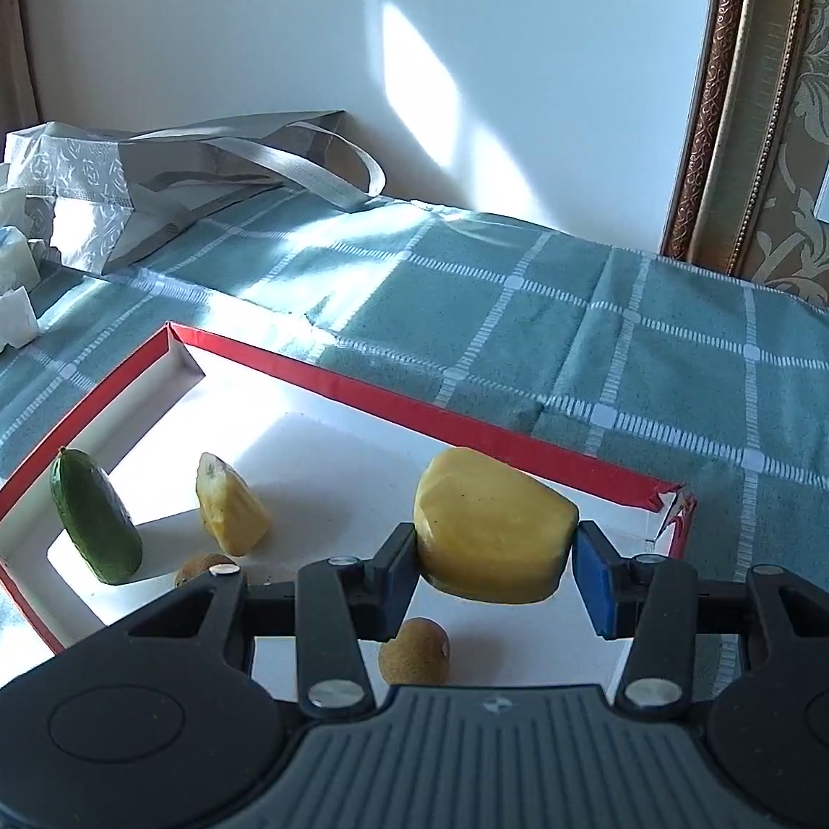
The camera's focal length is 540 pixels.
From the image, the width of the yellow peeled fruit chunk at x=494, y=532 is estimated at 4.0 cm.
Comparing the red-rimmed white tray and the yellow peeled fruit chunk at x=494, y=532, the smaller distance from the camera belongs to the yellow peeled fruit chunk.
